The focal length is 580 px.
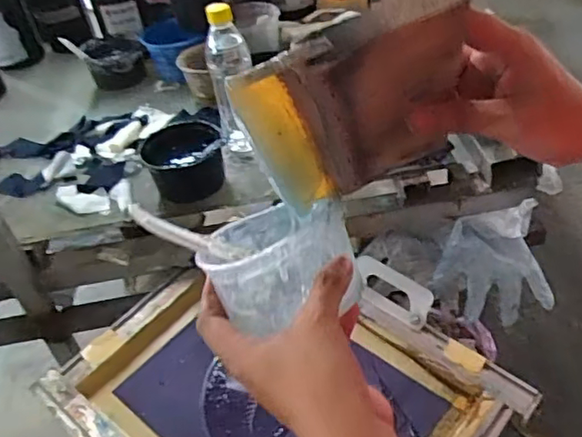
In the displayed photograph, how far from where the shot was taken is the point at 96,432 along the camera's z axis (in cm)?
68.9

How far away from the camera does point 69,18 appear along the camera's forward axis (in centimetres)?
115.9

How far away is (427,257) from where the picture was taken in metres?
0.802

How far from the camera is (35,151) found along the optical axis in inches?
37.00

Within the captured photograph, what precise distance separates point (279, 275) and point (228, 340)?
5.1 centimetres

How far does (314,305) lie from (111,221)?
0.522m

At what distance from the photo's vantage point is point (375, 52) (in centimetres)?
27.7

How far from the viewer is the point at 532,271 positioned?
2.597 ft

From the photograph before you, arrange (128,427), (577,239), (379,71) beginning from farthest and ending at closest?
(577,239)
(128,427)
(379,71)

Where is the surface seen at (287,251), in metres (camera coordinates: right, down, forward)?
(-0.002, 0.021, 0.363)

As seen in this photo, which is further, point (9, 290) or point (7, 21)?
point (7, 21)

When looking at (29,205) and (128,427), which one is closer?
(128,427)

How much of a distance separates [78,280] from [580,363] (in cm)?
129.1

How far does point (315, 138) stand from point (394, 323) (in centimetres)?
44.7

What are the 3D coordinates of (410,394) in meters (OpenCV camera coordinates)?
(0.145, 0.213, 0.702)

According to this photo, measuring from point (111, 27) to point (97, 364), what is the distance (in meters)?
0.624

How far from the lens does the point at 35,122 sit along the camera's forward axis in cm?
100.6

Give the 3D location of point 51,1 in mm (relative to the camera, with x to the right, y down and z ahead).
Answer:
(-457, -413, 1145)

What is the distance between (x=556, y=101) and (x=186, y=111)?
2.328ft

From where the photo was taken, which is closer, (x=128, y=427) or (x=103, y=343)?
(x=128, y=427)

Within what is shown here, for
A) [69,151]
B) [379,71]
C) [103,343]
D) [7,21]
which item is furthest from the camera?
[7,21]

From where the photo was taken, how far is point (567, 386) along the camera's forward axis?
146.7cm

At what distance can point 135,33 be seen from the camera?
108.6 centimetres
